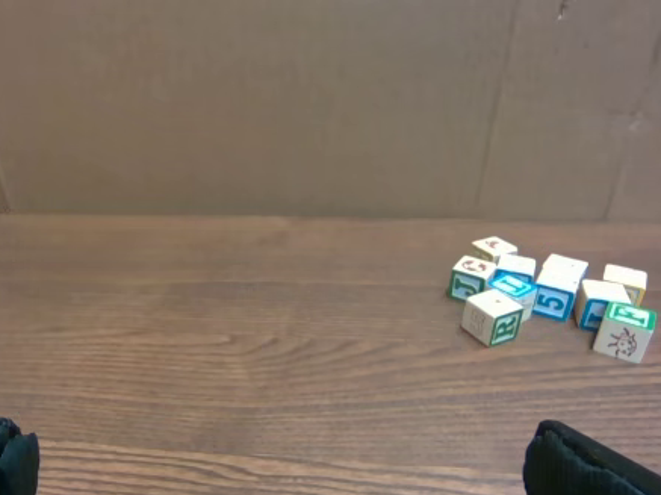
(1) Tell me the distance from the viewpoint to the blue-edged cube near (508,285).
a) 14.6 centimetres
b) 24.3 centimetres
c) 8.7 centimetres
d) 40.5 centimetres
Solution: d
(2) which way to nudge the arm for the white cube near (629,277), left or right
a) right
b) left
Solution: a
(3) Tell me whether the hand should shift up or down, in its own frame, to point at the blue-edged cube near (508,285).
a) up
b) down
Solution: b
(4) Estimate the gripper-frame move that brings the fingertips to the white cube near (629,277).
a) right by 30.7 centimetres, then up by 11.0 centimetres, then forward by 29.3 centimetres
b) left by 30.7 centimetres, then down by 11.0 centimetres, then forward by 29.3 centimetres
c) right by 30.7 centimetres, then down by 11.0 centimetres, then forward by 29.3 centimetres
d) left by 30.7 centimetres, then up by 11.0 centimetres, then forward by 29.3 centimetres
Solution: c
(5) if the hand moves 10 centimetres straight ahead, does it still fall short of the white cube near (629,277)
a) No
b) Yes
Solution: b
